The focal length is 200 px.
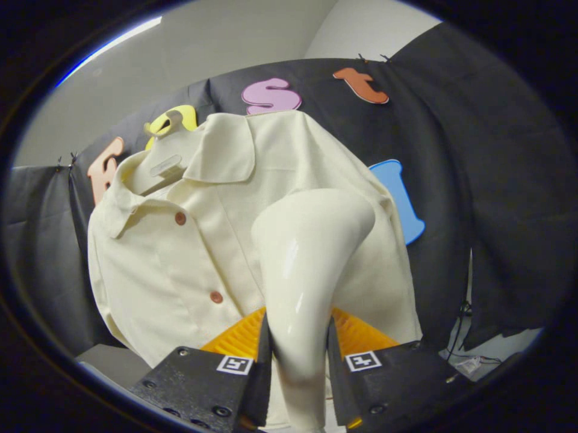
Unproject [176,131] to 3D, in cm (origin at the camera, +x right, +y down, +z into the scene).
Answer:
(-16.8, -14.6, 23.3)

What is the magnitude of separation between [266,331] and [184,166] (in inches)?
8.64

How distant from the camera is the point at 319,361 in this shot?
0.088 m

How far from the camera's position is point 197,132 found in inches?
9.17

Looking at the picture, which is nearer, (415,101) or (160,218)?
(160,218)

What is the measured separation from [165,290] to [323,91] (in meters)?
0.815

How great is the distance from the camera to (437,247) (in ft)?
1.652

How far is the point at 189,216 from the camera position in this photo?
0.187 metres

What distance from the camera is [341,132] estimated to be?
1.928 feet

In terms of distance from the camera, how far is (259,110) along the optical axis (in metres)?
0.571

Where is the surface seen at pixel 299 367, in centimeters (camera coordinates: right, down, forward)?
(0.5, 10.5, 8.5)

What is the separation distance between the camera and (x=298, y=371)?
0.277 feet

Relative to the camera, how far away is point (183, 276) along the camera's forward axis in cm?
17.5

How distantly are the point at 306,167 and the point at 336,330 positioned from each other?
0.189 meters

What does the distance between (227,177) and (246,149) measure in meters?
0.049

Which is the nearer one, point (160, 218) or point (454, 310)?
point (160, 218)

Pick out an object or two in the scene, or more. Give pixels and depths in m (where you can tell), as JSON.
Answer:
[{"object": "pale hanger", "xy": [167, 147]}, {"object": "glossy cream plastic garment steamer", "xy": [304, 270], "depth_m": 0.107}, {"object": "black cloth wall", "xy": [483, 180]}]
